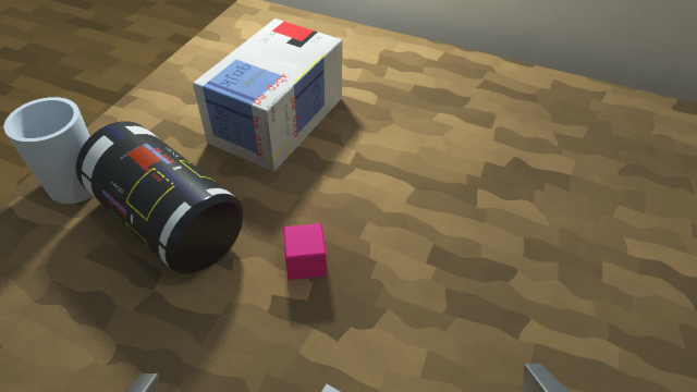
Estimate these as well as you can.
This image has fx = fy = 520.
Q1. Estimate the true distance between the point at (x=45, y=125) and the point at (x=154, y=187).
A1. 0.14 m

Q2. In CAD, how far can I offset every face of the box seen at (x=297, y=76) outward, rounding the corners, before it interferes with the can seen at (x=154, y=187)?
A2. 0.05 m

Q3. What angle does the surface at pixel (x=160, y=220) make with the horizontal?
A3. 42 degrees

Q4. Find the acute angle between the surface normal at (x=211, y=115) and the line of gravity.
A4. 90 degrees

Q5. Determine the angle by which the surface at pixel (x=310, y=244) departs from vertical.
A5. 90 degrees

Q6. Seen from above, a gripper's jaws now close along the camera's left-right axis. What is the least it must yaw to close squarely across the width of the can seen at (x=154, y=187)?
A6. 50 degrees

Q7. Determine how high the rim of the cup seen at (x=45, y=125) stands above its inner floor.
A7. 0.07 m

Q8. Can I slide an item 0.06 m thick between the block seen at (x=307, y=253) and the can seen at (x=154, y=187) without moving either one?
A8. No

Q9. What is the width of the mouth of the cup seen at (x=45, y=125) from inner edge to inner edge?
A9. 0.04 m

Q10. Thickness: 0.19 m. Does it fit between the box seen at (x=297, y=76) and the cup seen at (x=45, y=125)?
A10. No

